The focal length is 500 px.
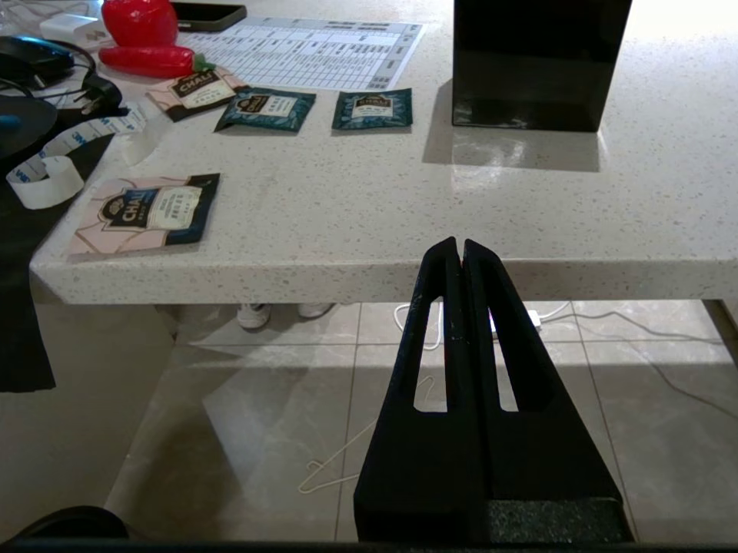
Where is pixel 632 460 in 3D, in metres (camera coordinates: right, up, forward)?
(0.615, -0.431, 1.094)

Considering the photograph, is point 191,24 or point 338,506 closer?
point 191,24

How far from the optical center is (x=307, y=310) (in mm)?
1509

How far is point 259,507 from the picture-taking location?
1157 mm

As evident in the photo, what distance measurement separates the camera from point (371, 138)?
44.0cm

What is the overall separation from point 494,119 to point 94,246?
329 millimetres

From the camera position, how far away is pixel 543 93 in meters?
0.415

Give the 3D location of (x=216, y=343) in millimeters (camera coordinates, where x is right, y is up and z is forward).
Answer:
(-438, -197, 1492)

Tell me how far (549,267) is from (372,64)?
0.355m

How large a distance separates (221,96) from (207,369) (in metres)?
1.082

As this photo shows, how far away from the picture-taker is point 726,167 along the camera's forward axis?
37.4 centimetres

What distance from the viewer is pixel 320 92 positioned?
511 mm

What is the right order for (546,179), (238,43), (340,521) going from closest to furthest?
(546,179) < (238,43) < (340,521)

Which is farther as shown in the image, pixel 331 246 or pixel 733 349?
pixel 733 349

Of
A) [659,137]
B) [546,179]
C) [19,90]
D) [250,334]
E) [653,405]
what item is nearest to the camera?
[546,179]

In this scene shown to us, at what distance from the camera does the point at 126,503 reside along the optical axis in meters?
1.230

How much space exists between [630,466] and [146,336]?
50.48 inches

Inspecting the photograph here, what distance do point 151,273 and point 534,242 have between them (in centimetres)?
24.4

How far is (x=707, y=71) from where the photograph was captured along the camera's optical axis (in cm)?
48.8

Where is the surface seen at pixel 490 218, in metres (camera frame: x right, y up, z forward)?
(0.088, 0.042, 0.352)

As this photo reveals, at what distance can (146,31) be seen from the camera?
557 mm

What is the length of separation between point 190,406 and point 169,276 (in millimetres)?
1161
